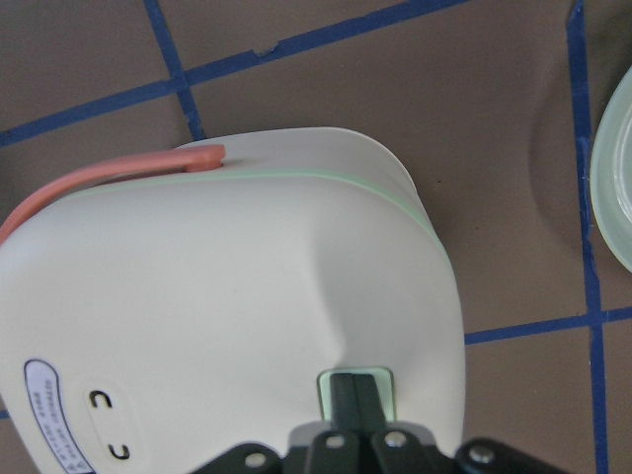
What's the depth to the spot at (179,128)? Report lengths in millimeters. It's 314 millimeters away.
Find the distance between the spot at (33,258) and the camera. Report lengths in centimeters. 15.4 centimeters from the camera.
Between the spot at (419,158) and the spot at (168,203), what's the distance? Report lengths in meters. About 0.195 meters, straight-line.
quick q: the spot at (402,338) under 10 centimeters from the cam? no
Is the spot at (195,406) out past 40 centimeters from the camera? no
